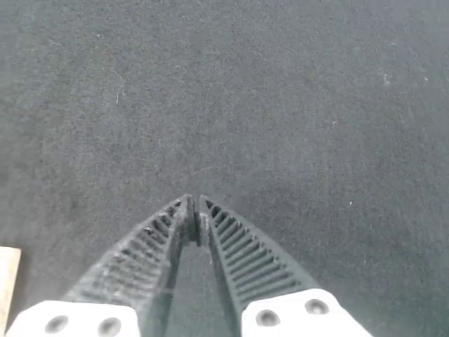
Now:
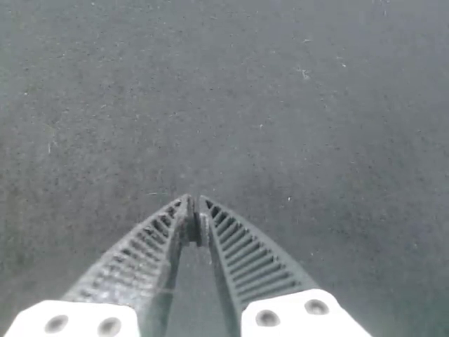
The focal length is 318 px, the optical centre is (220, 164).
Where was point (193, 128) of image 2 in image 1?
[265, 109]
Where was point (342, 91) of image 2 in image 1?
[420, 106]
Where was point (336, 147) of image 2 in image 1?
[405, 161]
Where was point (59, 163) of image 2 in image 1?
[125, 116]
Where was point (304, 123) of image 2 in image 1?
[378, 130]
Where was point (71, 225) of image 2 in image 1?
[130, 181]
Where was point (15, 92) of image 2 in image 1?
[87, 30]
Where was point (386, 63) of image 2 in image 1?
out of view
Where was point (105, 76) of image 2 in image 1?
[183, 35]
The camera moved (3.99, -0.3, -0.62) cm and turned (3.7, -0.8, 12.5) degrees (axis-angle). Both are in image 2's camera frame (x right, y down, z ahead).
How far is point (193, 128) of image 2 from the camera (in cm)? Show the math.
In image 1: (265, 109)
Lens distortion: small
Corrected for the turn = (265, 109) rotated by (-3.7, 0.8, -12.5) degrees = (258, 121)
Disparity in x = 258 - 193 = 65 px
Pixels from centre = 258 - 220 = 38 px
Depth = (focal length · move right - pixels from centre · move ahead) / disparity = (318 · 3.99 - 38 · (-0.62)) / 65 = (1268.82 - (-23.56)) / 65 = 1292.38 / 65 = 19.9 cm
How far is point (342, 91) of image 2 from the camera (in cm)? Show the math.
In image 1: (420, 106)
Lens distortion: small
Corrected for the turn = (420, 106) rotated by (-3.7, 0.8, -12.5) degrees = (408, 84)
Disparity in x = 408 - 342 = 66 px
Pixels from centre = 408 - 220 = 188 px
Depth = (focal length · move right - pixels from centre · move ahead) / disparity = (318 · 3.99 - 188 · (-0.62)) / 66 = (1268.82 - (-116.56)) / 66 = 1385.38 / 66 = 21.0 cm
